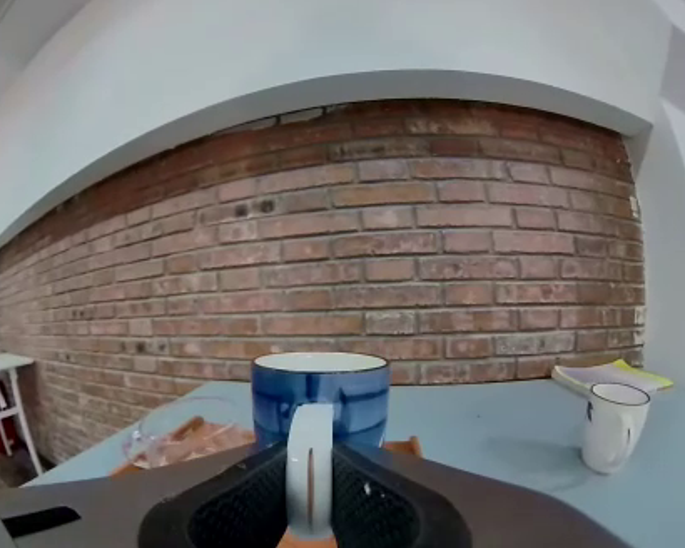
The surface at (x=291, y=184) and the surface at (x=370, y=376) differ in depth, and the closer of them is the surface at (x=370, y=376).
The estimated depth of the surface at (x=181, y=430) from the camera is 19.1 centimetres.
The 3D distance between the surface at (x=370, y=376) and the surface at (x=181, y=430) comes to 21.9 centimetres.
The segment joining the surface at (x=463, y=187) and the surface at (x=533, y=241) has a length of 20.2 centimetres.
